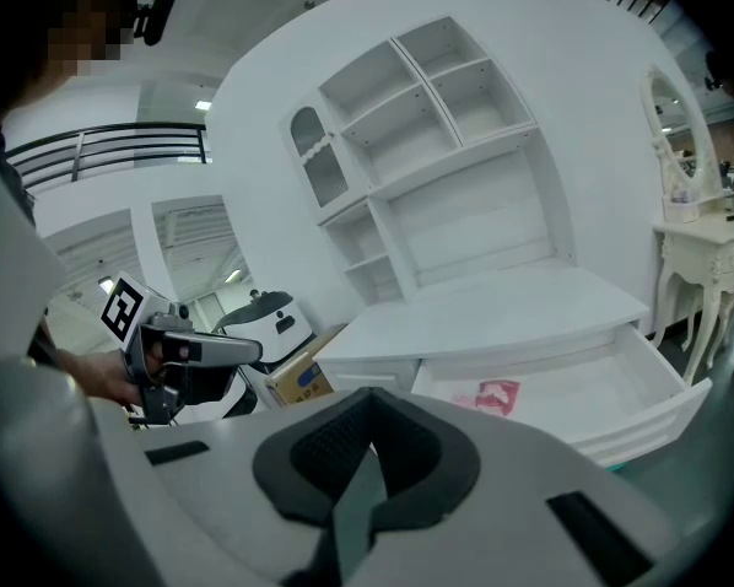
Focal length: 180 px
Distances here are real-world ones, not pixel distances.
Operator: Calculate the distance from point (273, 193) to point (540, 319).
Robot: 172.9 centimetres
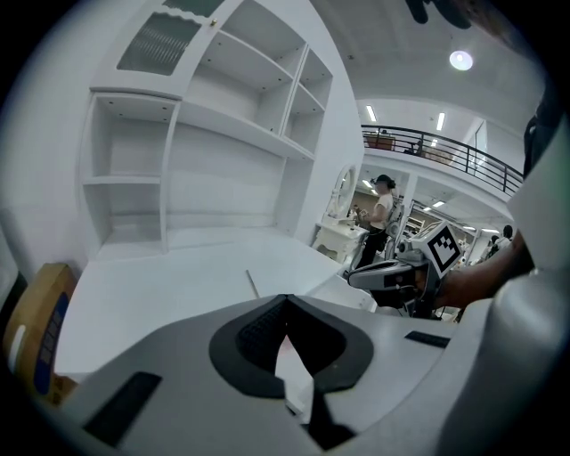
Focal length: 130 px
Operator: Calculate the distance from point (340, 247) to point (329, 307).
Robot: 146.4 centimetres
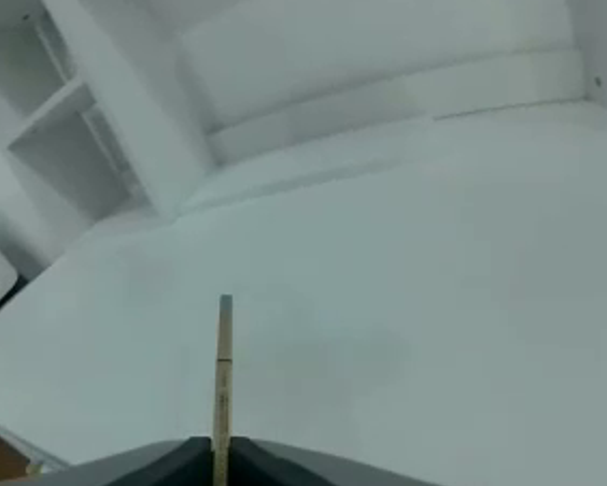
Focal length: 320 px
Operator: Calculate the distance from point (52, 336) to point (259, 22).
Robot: 58.8 centimetres
